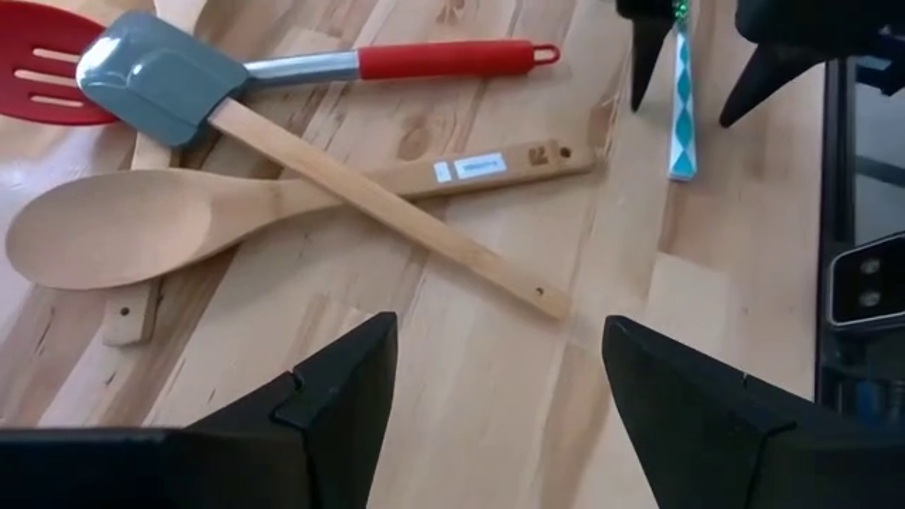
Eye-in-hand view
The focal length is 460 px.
**One person says the wooden handle at pixel x=323, y=171 is left of the red slotted turner at pixel x=41, y=78 in the camera view; another says right. Which word did the mistaken person use: right or left?**
left

**Suppose the picture is shown in a mirror. Does the red slotted turner at pixel x=41, y=78 then appear on the right?**
yes

**False or true: from the camera, it is false that the wooden handle at pixel x=323, y=171 is right of the wooden spoon at pixel x=168, y=219?**
false

